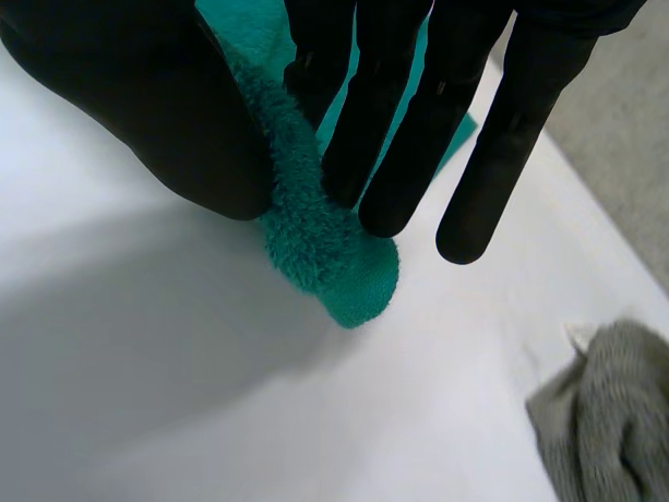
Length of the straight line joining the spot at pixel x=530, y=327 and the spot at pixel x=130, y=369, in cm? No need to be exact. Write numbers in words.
Twenty-six centimetres.
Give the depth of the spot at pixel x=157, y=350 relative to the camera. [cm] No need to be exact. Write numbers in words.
Sixteen centimetres.
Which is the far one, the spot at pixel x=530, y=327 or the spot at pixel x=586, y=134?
The spot at pixel x=586, y=134.
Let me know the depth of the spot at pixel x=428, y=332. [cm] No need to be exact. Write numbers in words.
Twenty-four centimetres.
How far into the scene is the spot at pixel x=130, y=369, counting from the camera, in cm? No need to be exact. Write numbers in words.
Fifteen centimetres.
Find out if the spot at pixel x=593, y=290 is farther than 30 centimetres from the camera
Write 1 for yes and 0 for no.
1
